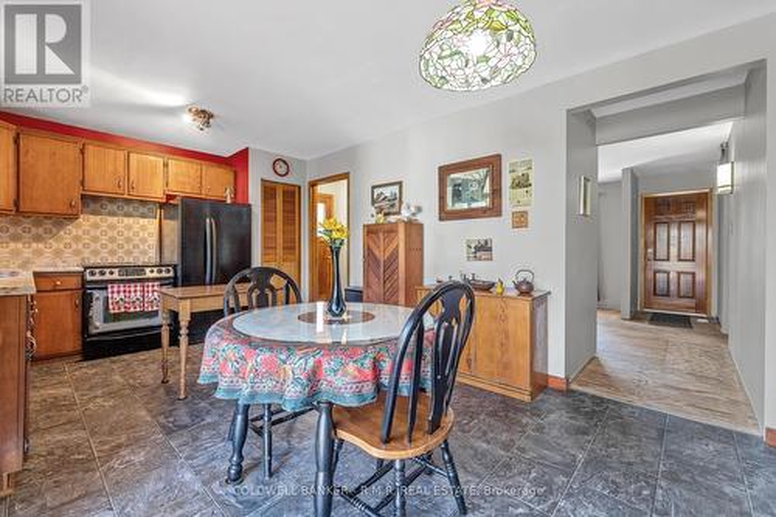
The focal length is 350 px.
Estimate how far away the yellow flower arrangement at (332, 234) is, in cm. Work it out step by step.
Opposite edges: (316, 232), (348, 232)
Actual size ≈ 17.1 cm
Apparent size = 348 − 316 = 32 px
Depth = focal length × actual size / apparent size = 350 × 17.1 / 32 = 187.0 cm
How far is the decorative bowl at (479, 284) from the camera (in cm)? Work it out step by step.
Opposite edges: (466, 281), (495, 284)
Actual size ≈ 25.3 cm
Apparent size = √((495 − 466)² + (284 − 281)²) = 29 px
Depth = focal length × actual size / apparent size = 350 × 25.3 / 29 = 305.3 cm
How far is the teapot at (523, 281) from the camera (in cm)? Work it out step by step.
Opposite edges: (523, 268), (523, 295)
Actual size ≈ 22.2 cm
Apparent size = 295 − 268 = 27 px
Depth = focal length × actual size / apparent size = 350 × 22.2 / 27 = 287.8 cm
